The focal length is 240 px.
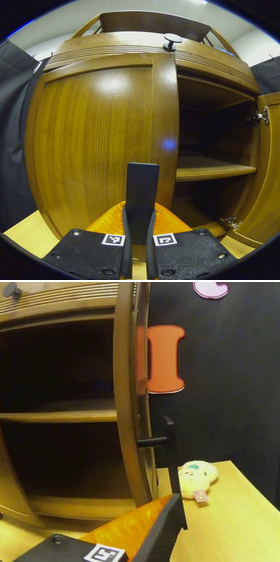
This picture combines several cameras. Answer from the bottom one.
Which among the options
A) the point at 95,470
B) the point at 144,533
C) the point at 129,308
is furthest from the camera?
the point at 95,470

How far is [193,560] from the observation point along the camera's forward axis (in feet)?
1.525

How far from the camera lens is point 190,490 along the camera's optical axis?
0.784m

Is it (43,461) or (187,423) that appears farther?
(187,423)

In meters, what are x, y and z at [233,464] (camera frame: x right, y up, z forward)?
(0.470, -0.259, 1.097)

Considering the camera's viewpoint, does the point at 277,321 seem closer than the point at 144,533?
No

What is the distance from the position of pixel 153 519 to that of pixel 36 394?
892 millimetres

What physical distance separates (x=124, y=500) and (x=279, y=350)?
3.355ft

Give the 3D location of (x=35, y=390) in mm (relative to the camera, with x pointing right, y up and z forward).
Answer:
(-445, 123, 871)

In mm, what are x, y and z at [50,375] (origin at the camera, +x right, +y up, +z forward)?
(-374, 188, 857)

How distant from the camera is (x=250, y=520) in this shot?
56.8 centimetres

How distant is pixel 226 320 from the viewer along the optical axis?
91.9cm

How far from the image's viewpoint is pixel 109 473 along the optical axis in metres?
0.832

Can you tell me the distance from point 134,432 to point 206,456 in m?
1.016

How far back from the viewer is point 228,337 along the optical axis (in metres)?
0.940

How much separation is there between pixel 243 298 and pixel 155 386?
0.657 metres

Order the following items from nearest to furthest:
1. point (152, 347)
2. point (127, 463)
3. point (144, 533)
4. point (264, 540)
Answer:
point (144, 533), point (127, 463), point (264, 540), point (152, 347)

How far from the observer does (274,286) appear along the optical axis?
83.0cm

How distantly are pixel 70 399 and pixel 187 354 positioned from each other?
570mm

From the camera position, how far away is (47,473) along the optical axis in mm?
850

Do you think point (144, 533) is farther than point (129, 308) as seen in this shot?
No

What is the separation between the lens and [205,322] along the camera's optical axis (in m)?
0.935

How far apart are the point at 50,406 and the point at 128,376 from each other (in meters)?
0.553
